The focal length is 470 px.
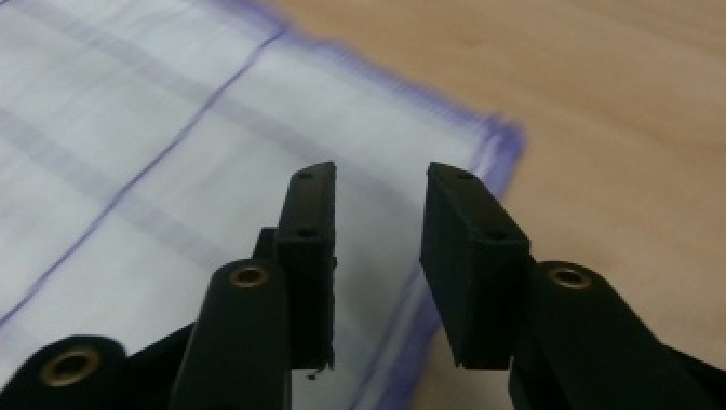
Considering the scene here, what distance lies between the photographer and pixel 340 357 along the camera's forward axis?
123 millimetres

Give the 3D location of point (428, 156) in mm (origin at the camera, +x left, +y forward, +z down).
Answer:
(-21, 155, -16)

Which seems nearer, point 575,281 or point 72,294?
point 575,281

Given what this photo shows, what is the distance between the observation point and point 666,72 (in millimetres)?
182

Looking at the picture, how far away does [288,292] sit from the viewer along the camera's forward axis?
75mm

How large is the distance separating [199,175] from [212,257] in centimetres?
2.8

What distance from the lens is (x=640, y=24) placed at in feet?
0.638

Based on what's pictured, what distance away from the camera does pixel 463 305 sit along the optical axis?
0.255 ft

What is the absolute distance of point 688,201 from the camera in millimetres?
156

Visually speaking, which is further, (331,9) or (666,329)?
(331,9)

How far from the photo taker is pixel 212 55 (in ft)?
0.551

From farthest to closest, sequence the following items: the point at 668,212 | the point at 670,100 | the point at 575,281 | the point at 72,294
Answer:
the point at 670,100 > the point at 668,212 > the point at 72,294 > the point at 575,281

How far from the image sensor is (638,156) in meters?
0.162

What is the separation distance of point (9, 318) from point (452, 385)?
0.384 feet

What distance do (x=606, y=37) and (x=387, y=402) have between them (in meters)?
0.163

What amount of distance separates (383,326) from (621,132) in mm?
109

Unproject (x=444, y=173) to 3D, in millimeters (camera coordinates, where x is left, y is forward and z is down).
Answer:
(-16, 96, -6)

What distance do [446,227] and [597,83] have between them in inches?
4.94

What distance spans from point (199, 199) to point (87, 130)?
4.8cm

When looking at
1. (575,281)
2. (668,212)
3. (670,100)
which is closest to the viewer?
(575,281)

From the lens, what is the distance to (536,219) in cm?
14.8

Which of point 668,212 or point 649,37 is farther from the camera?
point 649,37

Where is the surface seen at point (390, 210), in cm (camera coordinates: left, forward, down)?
(-0.8, 14.5, 0.2)
